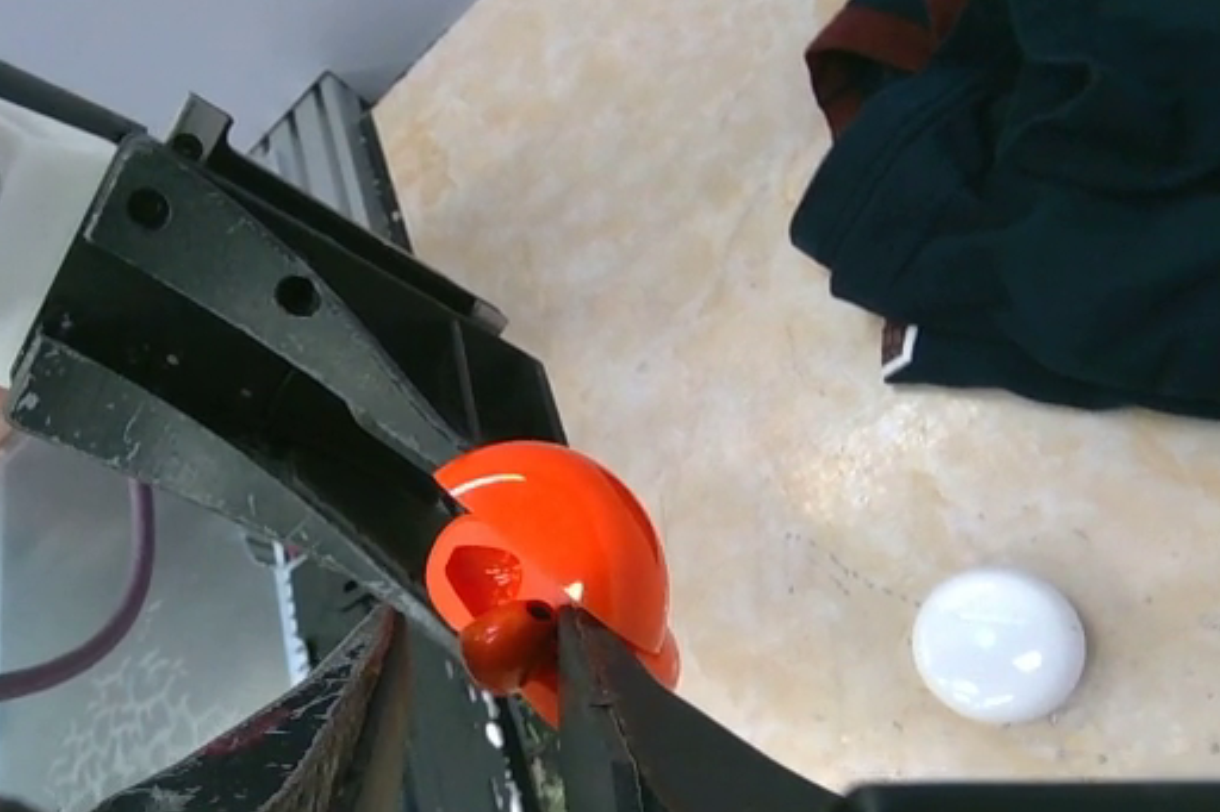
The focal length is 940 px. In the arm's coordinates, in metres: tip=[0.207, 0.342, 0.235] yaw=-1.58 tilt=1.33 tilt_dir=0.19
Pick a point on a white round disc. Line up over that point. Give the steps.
White round disc: pixel (997, 632)
Going straight down, the gripper lands at: (488, 622)
Error right in the picture ≈ 0.043 m
Error up in the picture ≈ 0.031 m
Picture right, in the arm's axes = (cos(yaw), sin(yaw)) = (cos(-1.58), sin(-1.58)) = (-0.009, -1.000)
Picture up, in the arm's axes = (-sin(yaw), cos(yaw)) = (1.000, -0.009)
Move = error right × picture right + error up × picture up = 0.043 × (-0.009, -1.000) + 0.031 × (1.000, -0.009) = (0.031, -0.043) m
Goal = tip + move = (0.207, 0.342) + (0.031, -0.043) = (0.238, 0.299) m
Distance to move = √(0.031² + (-0.043)²) = 0.053 m
Lined up already (within 0.02 m)? 0.053 ≥ 0.02, so no
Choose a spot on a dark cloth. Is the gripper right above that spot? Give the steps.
Dark cloth: pixel (1044, 184)
Going straight down, the gripper lands at: (488, 622)
Error right in the picture ≈ 0.086 m
Error up in the picture ≈ 0.163 m
Picture right, in the arm's axes = (cos(yaw), sin(yaw)) = (cos(-1.58), sin(-1.58)) = (-0.009, -1.000)
Picture up, in the arm's axes = (-sin(yaw), cos(yaw)) = (1.000, -0.009)
Move = error right × picture right + error up × picture up = 0.086 × (-0.009, -1.000) + 0.163 × (1.000, -0.009) = (0.162, -0.087) m
Goal = tip + move = (0.207, 0.342) + (0.162, -0.087) = (0.369, 0.255) m
Distance to move = √(0.162² + (-0.087)²) = 0.184 m
Lined up (within 0.02 m)? 0.184 ≥ 0.02, so no
